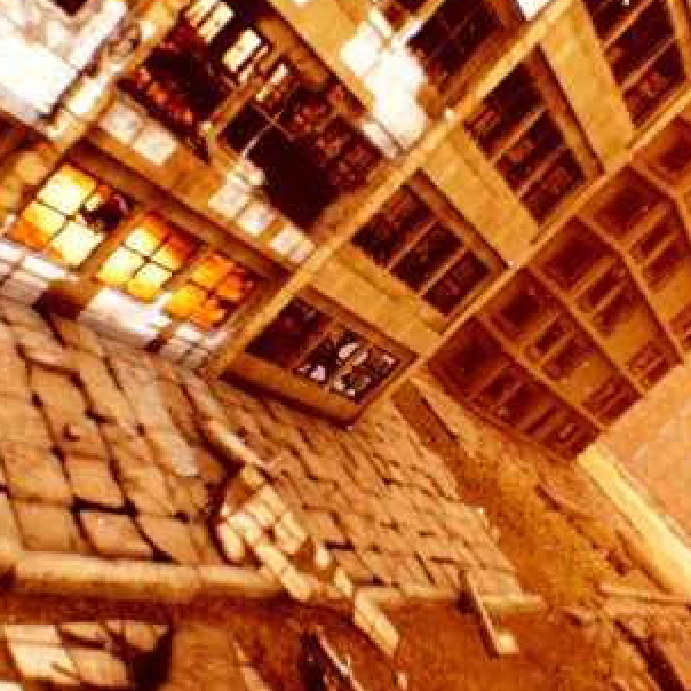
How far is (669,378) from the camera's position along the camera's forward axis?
65232mm

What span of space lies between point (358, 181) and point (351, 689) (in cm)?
879

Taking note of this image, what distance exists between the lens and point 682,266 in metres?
33.3

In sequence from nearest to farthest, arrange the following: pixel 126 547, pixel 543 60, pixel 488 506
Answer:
pixel 126 547
pixel 543 60
pixel 488 506

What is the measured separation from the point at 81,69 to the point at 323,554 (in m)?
7.74

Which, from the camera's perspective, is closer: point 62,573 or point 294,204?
point 62,573

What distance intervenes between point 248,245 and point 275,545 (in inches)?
202

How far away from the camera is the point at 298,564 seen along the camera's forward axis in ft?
36.9

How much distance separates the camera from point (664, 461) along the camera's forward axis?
63.1m

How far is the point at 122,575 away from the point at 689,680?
1753 centimetres

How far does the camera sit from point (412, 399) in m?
25.6

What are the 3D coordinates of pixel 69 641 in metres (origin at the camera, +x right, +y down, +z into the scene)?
(-2.56, 2.83, 7.19)

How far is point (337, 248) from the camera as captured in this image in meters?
13.7

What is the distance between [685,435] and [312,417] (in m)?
55.9

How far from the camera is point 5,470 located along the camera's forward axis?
27.7 ft

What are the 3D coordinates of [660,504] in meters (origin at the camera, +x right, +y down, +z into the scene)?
(28.16, 14.24, 61.80)

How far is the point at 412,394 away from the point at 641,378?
65.8 ft

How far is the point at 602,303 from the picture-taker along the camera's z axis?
32435 mm

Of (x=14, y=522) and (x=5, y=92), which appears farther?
(x=5, y=92)

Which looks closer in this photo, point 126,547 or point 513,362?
point 126,547

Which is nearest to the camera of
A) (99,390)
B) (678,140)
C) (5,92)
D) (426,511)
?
(5,92)

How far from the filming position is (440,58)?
20.4 m

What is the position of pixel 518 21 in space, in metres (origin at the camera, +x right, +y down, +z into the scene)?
(3.04, -5.53, 12.50)
